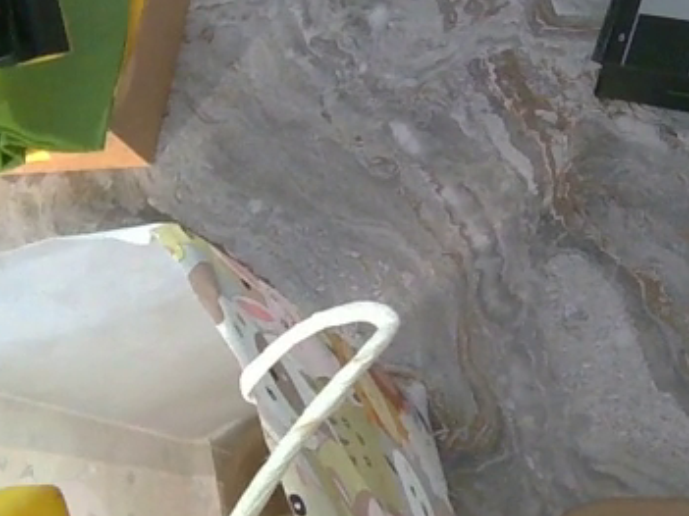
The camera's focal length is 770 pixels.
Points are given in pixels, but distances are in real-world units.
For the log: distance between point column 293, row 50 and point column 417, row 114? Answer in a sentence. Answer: Between point column 293, row 50 and point column 417, row 114, the distance is 0.121 metres.
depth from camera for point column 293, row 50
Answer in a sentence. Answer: Measured from the camera, point column 293, row 50 is 0.587 metres away.
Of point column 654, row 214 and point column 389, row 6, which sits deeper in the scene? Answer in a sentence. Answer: Of point column 654, row 214 and point column 389, row 6, the one farther from the camera is point column 389, row 6.
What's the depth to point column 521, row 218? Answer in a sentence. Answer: Point column 521, row 218 has a depth from the camera of 0.476 metres.
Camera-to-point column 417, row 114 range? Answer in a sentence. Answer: The camera depth at point column 417, row 114 is 0.529 metres.
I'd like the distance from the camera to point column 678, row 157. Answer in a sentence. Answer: The photo places point column 678, row 157 at a depth of 0.455 metres.
